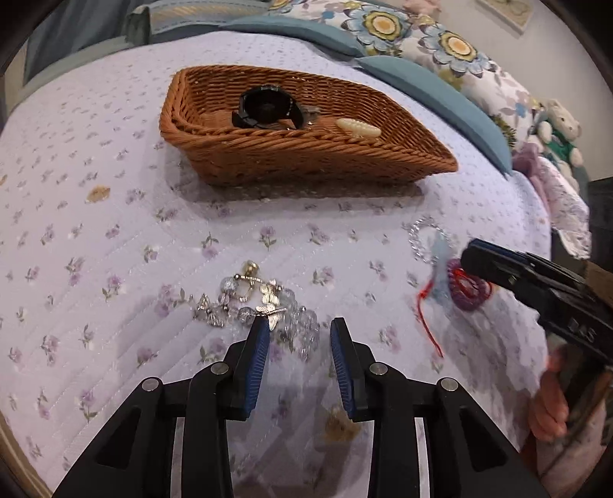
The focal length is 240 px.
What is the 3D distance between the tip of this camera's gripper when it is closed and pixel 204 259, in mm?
68

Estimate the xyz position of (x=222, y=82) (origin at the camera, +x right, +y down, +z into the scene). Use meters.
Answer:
(-0.090, -0.205, 0.201)

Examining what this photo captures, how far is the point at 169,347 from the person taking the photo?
99mm

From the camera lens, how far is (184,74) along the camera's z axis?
155 millimetres

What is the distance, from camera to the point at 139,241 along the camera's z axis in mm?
122

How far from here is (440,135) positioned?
470 mm

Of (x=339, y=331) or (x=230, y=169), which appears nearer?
(x=339, y=331)

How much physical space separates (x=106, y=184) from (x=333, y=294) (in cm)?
19.5

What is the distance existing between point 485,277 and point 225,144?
0.173 metres

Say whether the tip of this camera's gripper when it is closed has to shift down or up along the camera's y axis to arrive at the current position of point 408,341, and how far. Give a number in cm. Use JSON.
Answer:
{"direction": "down", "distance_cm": 1.9}

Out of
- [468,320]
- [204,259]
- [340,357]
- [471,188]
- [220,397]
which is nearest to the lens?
[220,397]

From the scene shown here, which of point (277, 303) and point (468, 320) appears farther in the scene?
point (468, 320)

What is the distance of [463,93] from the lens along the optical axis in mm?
561

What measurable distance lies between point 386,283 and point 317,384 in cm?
8.9

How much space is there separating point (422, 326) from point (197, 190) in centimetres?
19.3

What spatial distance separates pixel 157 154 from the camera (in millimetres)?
166

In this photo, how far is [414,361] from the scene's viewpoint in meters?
0.133

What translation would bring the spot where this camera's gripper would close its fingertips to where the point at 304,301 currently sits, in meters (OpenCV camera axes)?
(0.002, -0.011, 0.008)

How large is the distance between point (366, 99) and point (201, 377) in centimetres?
37.5

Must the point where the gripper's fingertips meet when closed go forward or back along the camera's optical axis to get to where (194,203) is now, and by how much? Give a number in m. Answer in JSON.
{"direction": "forward", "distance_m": 0.021}

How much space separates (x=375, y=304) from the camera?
151 millimetres

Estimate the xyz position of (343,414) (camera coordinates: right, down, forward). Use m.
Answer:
(0.022, 0.082, 0.106)

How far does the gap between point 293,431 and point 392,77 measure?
869mm

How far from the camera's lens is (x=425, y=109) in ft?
1.787

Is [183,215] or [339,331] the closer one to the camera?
[339,331]

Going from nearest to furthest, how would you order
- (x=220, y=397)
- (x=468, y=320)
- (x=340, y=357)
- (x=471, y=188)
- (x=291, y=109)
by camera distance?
1. (x=220, y=397)
2. (x=340, y=357)
3. (x=468, y=320)
4. (x=291, y=109)
5. (x=471, y=188)

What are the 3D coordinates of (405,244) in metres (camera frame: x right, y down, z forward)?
(0.092, -0.016, 0.197)
